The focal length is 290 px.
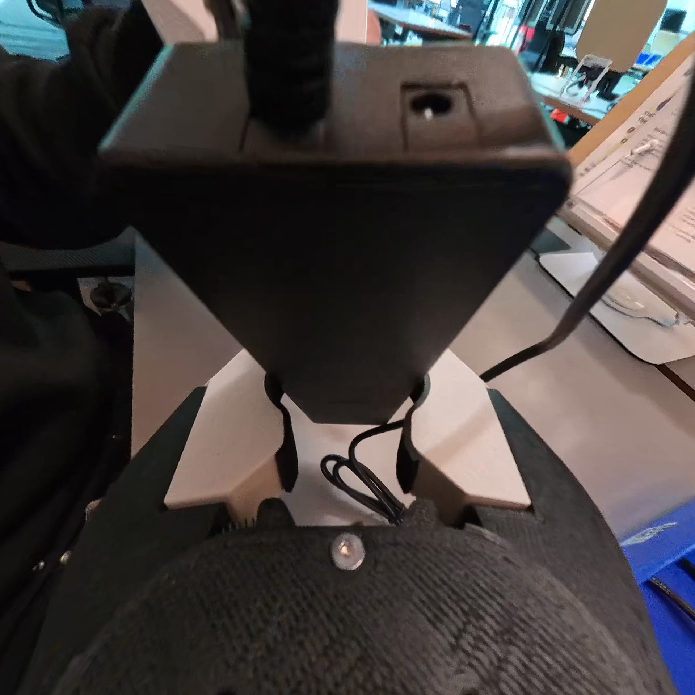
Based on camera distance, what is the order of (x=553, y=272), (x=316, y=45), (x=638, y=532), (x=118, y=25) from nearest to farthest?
1. (x=316, y=45)
2. (x=118, y=25)
3. (x=638, y=532)
4. (x=553, y=272)

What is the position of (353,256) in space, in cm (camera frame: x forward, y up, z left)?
(4.7, 1.5, -0.1)

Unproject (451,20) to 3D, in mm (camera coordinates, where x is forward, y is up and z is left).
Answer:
(3175, 3561, -1133)

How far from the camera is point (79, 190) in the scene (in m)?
0.260

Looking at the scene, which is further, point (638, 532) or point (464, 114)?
point (638, 532)

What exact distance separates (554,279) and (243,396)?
0.537 meters

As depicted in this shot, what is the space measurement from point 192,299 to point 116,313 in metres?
0.162

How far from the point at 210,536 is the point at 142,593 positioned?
0.040 ft

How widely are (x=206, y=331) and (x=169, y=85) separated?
28.9 centimetres

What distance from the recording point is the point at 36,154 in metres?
0.240

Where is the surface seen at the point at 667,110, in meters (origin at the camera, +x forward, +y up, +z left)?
(0.336, 0.272, -0.369)

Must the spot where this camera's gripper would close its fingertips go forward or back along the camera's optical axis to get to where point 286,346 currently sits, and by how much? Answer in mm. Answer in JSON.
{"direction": "back", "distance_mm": 79}

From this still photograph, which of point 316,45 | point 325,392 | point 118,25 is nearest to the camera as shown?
point 316,45

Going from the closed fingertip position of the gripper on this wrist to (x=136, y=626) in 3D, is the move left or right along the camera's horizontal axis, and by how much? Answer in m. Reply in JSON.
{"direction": "left", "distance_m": 0.030}

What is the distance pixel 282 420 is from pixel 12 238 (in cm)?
39.5

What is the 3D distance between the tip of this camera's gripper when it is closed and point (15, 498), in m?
0.258

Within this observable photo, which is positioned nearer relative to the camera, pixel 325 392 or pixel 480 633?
pixel 480 633

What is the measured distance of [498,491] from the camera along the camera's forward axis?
0.206 ft

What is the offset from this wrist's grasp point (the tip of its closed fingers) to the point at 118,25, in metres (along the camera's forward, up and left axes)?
(0.038, 0.195, 0.149)

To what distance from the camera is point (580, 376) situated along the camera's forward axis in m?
0.345

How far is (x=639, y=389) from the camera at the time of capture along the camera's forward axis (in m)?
0.349

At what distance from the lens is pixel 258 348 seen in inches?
2.92

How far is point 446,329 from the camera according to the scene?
0.215 ft

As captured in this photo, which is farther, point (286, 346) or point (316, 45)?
point (286, 346)

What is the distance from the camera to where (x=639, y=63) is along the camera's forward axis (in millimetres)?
3192

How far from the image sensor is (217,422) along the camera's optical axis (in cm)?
7.8

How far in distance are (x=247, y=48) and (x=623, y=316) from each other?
57.5cm
